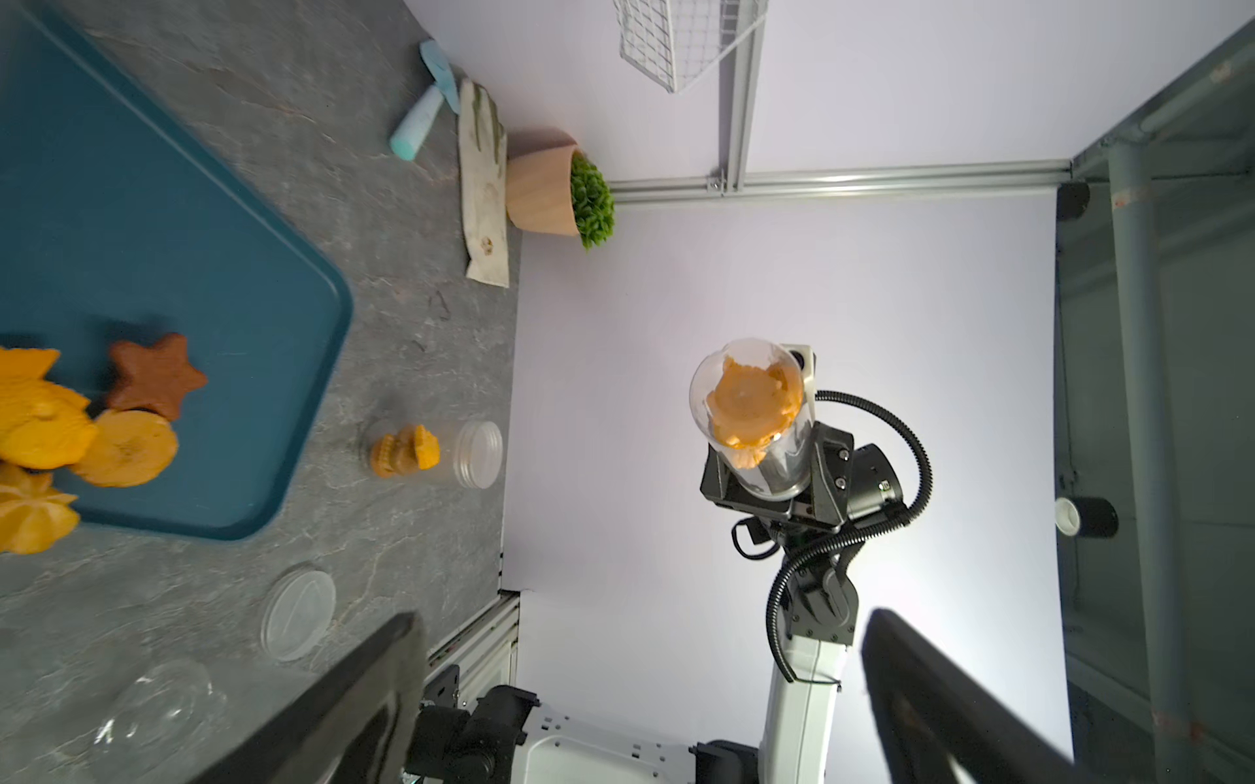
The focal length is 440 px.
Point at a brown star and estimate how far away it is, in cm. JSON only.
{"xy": [159, 377], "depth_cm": 25.6}
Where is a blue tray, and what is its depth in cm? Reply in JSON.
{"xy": [146, 249], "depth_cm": 26.2}
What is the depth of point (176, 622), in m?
0.285
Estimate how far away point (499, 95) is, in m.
0.632
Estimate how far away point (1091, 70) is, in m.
0.538
